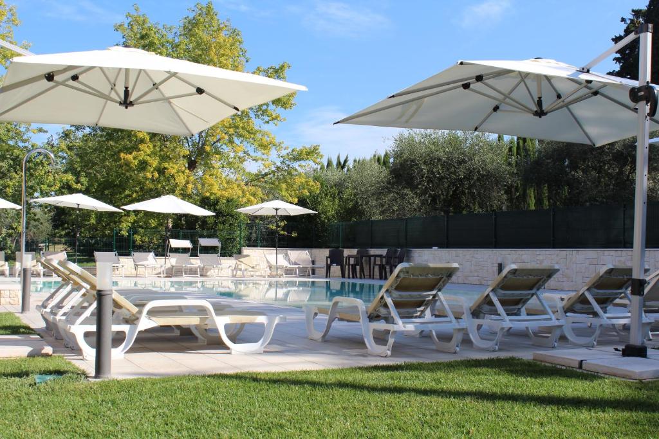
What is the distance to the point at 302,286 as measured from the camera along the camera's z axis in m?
18.1

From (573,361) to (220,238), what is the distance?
21.8 meters

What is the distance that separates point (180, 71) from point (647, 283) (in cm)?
536

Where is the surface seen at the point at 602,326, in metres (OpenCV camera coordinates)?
(3.63, 1.43, 8.34)

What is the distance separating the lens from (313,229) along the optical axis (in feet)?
88.8

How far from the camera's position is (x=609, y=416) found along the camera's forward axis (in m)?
3.54

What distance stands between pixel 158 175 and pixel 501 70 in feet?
64.0

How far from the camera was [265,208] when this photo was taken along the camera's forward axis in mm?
21484

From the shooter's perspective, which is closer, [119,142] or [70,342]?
[70,342]

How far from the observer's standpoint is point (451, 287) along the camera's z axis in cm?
1773

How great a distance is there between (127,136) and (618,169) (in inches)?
754

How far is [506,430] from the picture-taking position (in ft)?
10.7

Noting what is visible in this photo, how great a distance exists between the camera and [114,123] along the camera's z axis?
26.6 ft

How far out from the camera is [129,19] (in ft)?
84.9

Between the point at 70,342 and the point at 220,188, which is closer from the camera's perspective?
the point at 70,342

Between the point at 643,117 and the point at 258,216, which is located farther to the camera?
the point at 258,216

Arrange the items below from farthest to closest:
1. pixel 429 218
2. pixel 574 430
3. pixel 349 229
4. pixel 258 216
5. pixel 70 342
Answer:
pixel 258 216
pixel 349 229
pixel 429 218
pixel 70 342
pixel 574 430

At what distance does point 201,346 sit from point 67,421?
3003 mm

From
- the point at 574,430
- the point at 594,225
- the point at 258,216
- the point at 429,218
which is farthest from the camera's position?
the point at 258,216

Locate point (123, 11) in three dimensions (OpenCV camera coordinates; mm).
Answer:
(-8453, -8545, 25797)

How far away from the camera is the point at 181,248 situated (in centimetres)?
2445

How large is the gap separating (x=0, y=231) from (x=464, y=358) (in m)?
29.4

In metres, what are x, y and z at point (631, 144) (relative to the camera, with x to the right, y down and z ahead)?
(11.15, -2.78, 23.20)
